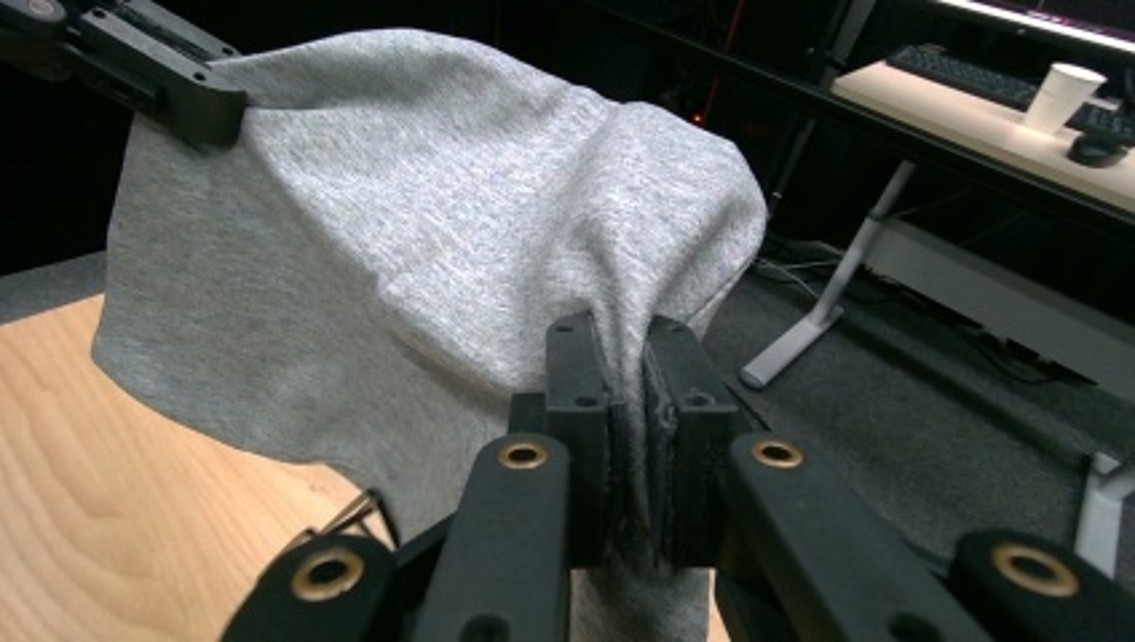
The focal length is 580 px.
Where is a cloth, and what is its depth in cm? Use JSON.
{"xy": [405, 226], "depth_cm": 16.7}
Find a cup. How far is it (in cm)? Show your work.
Pixel: (1064, 100)
Opposite edges: (1039, 87), (1076, 107)
Apparent size = sqrt((1076 - 1039)^2 + (107 - 87)^2) = 42 px
True size ≈ 6.6 cm
Depth = focal length * true size / apparent size = 580 * 6.6 / 42 = 91.1 cm
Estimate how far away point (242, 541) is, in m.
0.36
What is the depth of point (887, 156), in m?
1.72
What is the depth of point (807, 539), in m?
0.06
